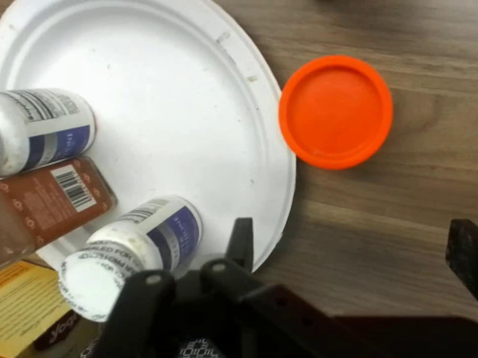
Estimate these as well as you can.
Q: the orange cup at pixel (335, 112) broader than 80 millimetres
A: No.
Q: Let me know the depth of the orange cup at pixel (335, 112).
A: 16.9 centimetres.
